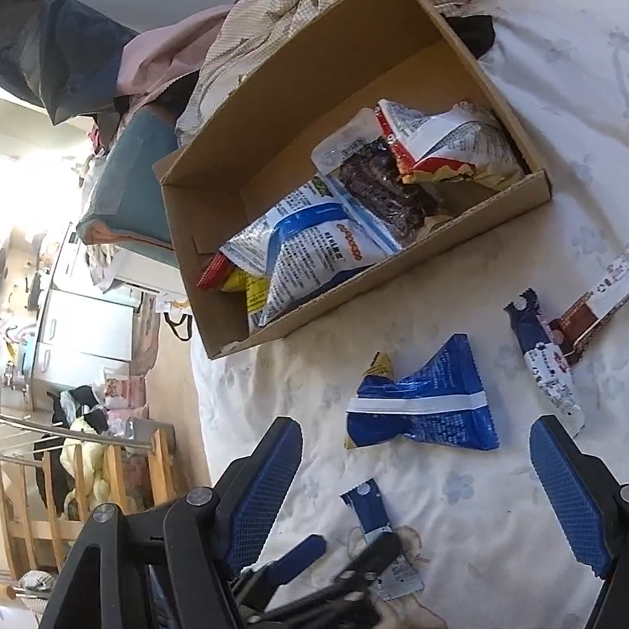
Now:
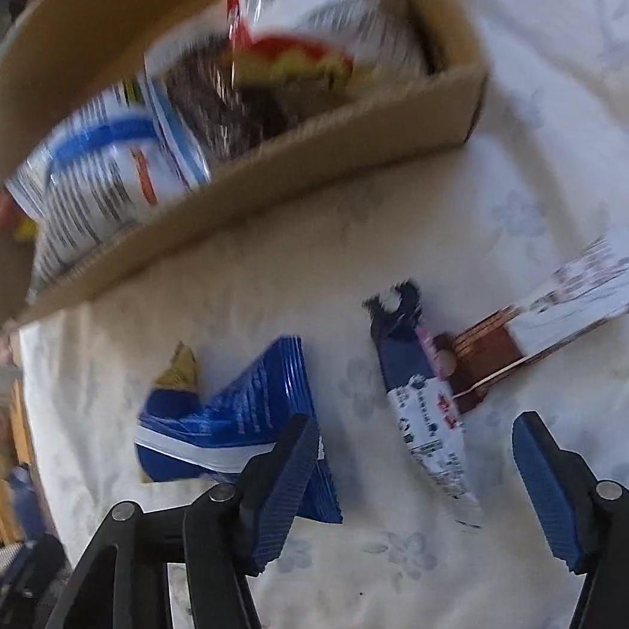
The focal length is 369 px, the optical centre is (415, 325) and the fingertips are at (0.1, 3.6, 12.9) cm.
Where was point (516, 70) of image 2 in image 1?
[572, 142]
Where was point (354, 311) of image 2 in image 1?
[498, 314]
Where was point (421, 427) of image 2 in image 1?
[545, 371]
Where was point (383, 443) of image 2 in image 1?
[524, 395]
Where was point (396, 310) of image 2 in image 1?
[524, 308]
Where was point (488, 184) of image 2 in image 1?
[567, 224]
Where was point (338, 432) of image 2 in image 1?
[495, 392]
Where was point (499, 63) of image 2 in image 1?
[560, 143]
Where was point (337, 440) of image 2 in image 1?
[495, 397]
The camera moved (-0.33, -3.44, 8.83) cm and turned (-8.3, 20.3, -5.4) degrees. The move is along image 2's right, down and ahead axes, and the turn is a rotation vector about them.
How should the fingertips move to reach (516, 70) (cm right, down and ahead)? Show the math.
In image 1: (572, 142)
Lens distortion: too large to triangulate
Estimated depth: about 13.6 cm
Right of the camera: about 4.7 cm
Down from the camera: about -11.8 cm
From the fingertips = (right, down, depth) - fingertips = (4.7, -11.8, 13.6) - (0.1, 3.6, 12.9) = (4.6, -15.4, 0.7) cm
If I closed now, would that point be between the fingertips? no
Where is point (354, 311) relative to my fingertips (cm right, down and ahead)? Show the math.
In image 1: (498, 314)
Lens distortion: small
Without the rotation = (498, 314) rotated by (8.3, -20.3, 5.4) degrees = (369, 262)
Shift in y = 262 - 311 = -49 px
Pixels from centre = 262 - 325 = -63 px
Depth = (focal length * move down - pixels from centre * move ahead) / shift = (369 * (-3.44) - (-63) * 8.83) / (-49) = (-1269.36 - (-556.29)) / (-49) = -713.07 / (-49) = 14.6 cm
Right of the camera = (x - centre x) * depth / focal length = (354 - 415) * 14.6 / 369 = -2.4 cm
Down from the camera = (y - centre y) * depth / focal length = (311 - 325) * 14.6 / 369 = -0.6 cm
From the fingertips = (right, down, depth) - fingertips = (-2.4, -0.6, 14.6) - (0.1, 3.6, 12.9) = (-2.5, -4.2, 1.7) cm
If I closed now, would that point be between the fingertips? no
